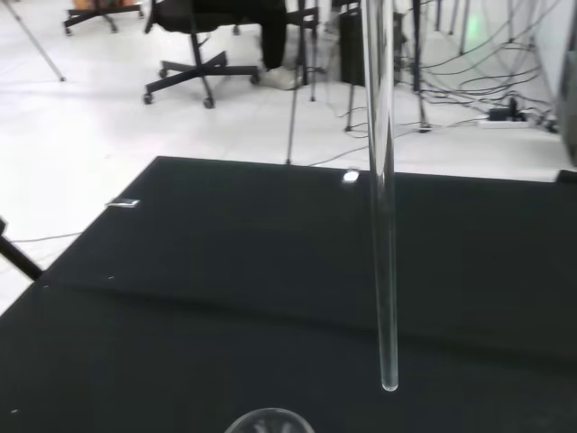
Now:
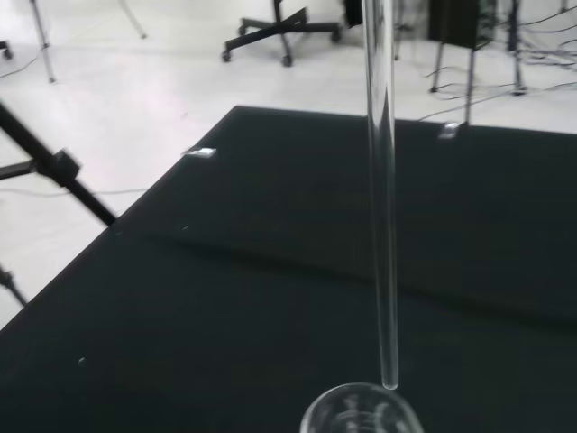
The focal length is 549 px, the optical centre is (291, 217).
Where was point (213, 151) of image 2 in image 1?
[135, 202]
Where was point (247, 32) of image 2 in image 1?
[168, 74]
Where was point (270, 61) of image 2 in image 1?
[192, 103]
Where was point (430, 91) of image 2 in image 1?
[345, 130]
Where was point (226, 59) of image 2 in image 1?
[148, 101]
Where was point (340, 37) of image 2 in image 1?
[259, 79]
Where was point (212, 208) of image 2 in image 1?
[136, 258]
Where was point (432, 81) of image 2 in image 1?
[346, 121]
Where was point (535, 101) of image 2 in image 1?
[439, 137]
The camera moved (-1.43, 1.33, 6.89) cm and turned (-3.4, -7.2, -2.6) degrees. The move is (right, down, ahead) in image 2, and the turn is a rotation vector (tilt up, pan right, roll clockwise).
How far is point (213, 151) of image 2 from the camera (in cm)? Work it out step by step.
Match in image 1: (135, 202)
Lens distortion: small
Corrected for the turn = (135, 202) rotated by (3.4, 7.2, 2.6) degrees = (208, 165)
Parallax in y = 165 - 151 = 14 px
Pixels from centre = 165 - 217 = -52 px
Depth = (focal length · move down - pixels from centre · move ahead) / parallax = (549 · 1.33 - (-52) · 6.89) / 14 = (730.17 - (-358.28)) / 14 = 1088.45 / 14 = 77.7 cm
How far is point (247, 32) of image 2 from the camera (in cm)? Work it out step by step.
Match in image 1: (168, 74)
Lens distortion: small
Corrected for the turn = (168, 74) rotated by (3.4, 7.2, 2.6) degrees = (245, 38)
Parallax in y = 38 - 32 = 6 px, too small to triangulate
Depth ≈ 307.9 cm
